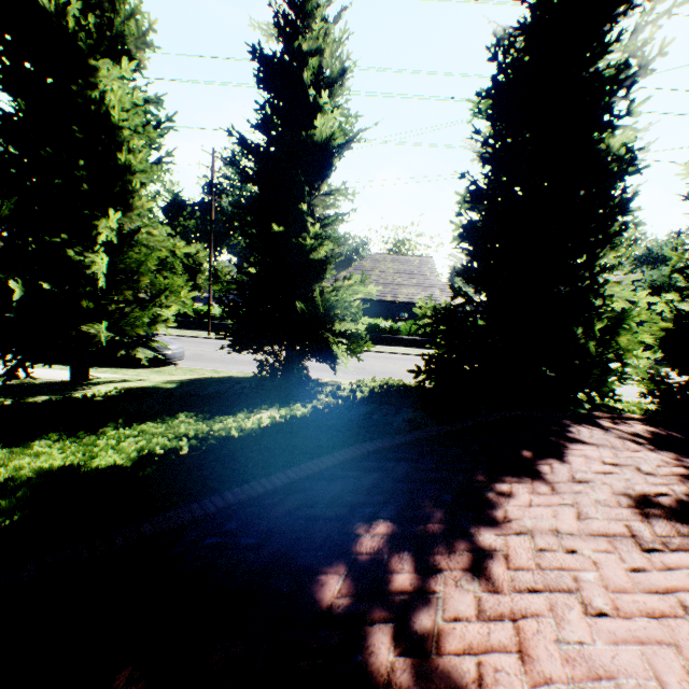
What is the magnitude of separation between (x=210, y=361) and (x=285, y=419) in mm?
11918

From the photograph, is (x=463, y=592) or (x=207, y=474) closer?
(x=463, y=592)

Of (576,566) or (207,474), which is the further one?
(207,474)

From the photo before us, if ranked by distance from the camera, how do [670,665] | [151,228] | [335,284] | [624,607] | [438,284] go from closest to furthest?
[670,665], [624,607], [335,284], [151,228], [438,284]

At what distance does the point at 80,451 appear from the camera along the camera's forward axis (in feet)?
12.2

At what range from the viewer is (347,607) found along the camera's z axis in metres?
1.84

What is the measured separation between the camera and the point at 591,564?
2309 millimetres

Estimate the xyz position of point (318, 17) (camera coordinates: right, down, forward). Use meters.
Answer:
(-0.56, -6.92, 7.30)

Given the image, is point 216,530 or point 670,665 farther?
point 216,530

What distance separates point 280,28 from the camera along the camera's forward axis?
748 cm

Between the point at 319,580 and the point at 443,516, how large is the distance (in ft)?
3.84

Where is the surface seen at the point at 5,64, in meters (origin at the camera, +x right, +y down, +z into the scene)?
(-7.34, -6.08, 7.46)

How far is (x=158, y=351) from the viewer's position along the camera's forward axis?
44.1 ft

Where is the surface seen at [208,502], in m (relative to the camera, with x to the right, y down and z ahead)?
(-1.03, 1.19, 2.61)

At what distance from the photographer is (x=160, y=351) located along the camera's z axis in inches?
530

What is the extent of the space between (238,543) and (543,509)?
2469 mm

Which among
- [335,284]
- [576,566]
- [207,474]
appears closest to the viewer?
[576,566]

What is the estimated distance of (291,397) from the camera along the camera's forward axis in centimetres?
705

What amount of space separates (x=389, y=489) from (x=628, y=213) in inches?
294

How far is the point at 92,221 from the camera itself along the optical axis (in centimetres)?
768

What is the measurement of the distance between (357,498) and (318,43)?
31.0ft

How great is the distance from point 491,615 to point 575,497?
1.84 meters

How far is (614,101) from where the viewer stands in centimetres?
677
